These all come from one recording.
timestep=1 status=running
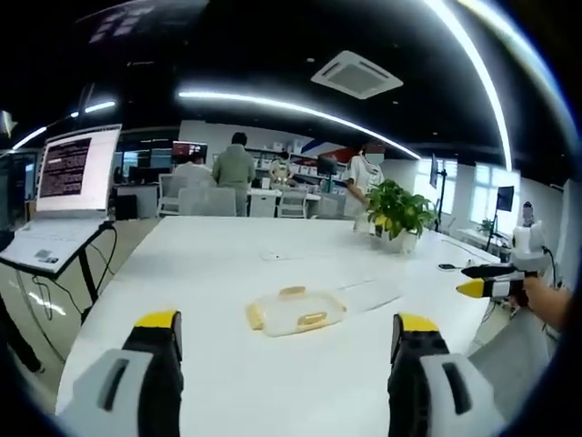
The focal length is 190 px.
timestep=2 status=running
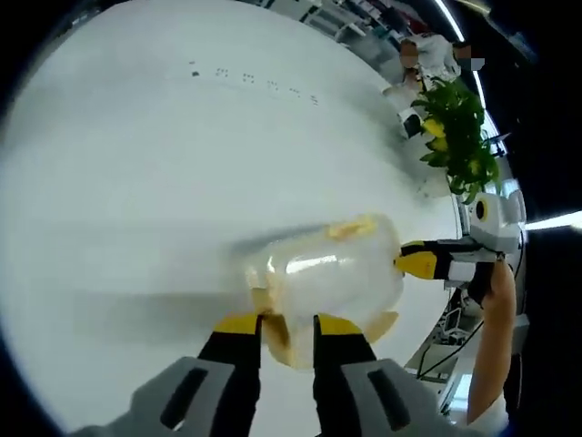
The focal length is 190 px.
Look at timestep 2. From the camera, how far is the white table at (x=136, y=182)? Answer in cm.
13.7 cm
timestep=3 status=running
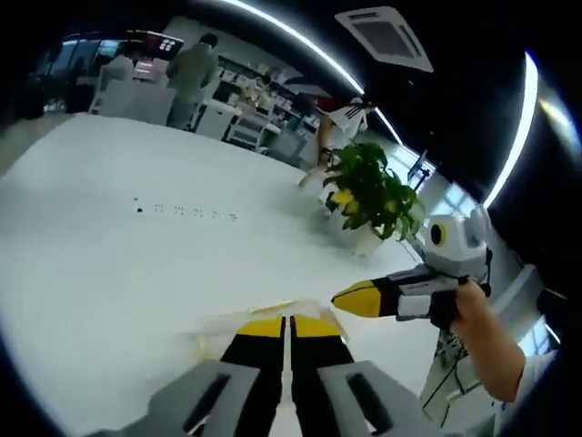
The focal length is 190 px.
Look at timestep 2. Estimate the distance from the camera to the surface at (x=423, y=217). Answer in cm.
46.8 cm
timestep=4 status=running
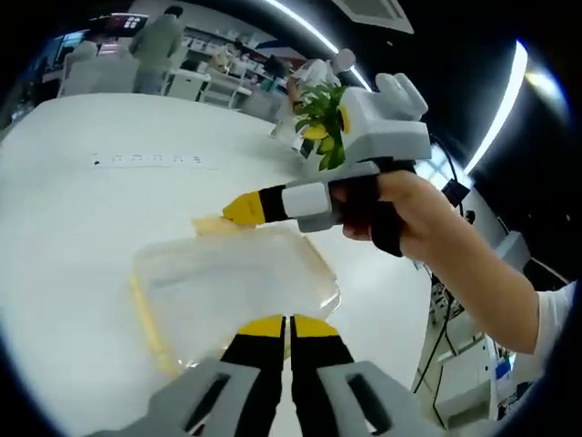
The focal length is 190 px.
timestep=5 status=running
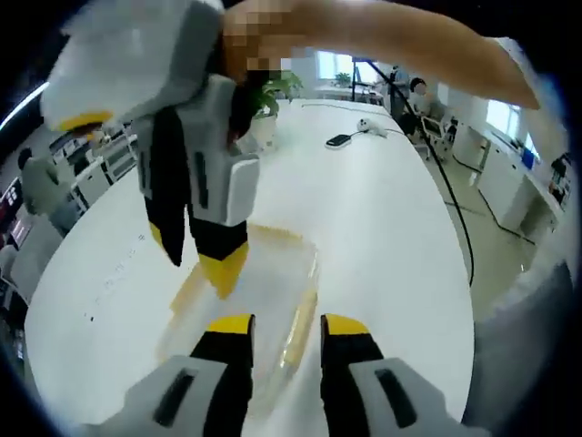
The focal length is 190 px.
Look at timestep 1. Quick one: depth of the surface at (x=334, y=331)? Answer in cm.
31.5 cm
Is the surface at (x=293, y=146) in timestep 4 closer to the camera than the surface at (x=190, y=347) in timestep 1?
no
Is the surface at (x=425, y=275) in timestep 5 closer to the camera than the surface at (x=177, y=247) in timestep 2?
no
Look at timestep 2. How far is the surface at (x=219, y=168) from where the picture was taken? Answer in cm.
18.4 cm
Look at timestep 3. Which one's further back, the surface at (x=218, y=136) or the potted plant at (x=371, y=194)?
the surface at (x=218, y=136)
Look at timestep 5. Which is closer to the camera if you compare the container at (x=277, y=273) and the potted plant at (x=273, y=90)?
the container
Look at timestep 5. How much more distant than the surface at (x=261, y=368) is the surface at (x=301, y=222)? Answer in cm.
15.0 cm
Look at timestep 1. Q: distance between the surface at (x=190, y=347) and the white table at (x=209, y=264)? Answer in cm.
30.9 cm
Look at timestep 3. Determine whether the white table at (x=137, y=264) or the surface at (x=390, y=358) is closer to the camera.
the white table at (x=137, y=264)
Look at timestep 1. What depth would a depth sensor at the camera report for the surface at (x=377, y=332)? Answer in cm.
30.8 cm
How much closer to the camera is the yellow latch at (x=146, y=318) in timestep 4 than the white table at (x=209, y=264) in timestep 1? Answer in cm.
40.0 cm
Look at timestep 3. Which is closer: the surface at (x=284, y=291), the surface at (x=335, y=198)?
the surface at (x=284, y=291)
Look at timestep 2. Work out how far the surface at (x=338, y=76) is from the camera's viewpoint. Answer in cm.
38.8 cm
